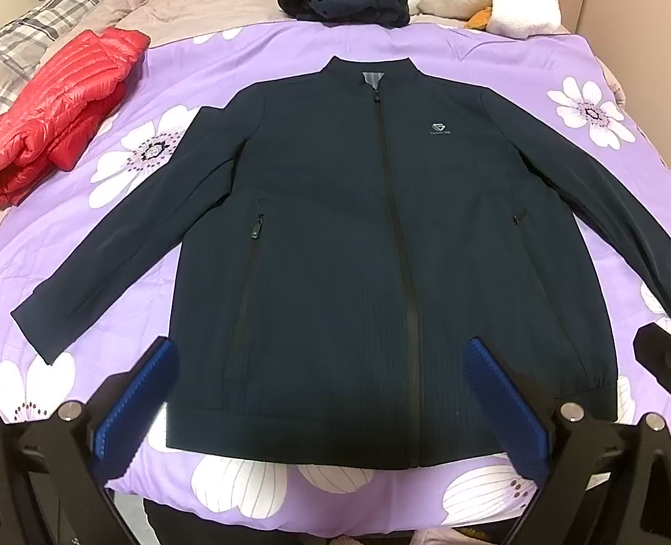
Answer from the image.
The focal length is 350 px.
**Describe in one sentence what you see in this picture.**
A dark zip-up jacket is spread out flat on a purple sheet with white flowers, with a red quilted item to the left and two black gripper fingers with blue pads in the foreground.

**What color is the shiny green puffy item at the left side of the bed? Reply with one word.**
Red

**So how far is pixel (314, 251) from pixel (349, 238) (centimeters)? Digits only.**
4.3

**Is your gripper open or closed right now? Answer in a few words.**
It is open.

